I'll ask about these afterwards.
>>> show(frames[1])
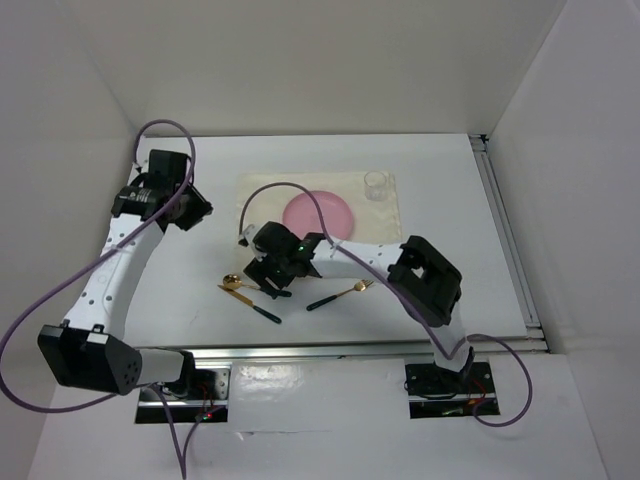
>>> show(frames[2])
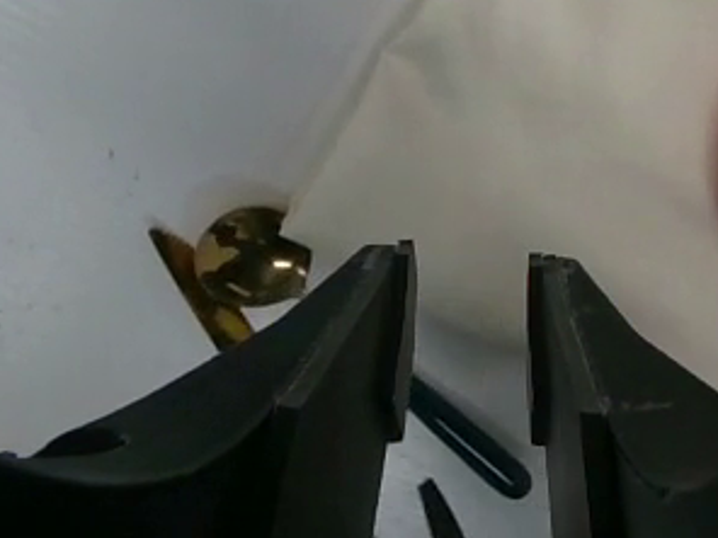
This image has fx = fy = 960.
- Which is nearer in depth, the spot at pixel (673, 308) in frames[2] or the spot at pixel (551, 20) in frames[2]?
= spot at pixel (551, 20) in frames[2]
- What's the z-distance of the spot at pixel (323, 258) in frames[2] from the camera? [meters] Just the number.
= 0.368
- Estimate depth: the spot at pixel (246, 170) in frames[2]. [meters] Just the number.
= 0.353
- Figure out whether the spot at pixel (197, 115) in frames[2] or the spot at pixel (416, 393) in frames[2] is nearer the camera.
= spot at pixel (197, 115) in frames[2]
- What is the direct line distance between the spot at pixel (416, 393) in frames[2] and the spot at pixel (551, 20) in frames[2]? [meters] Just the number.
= 0.160
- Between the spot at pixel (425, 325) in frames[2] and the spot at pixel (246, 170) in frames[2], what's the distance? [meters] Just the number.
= 0.098
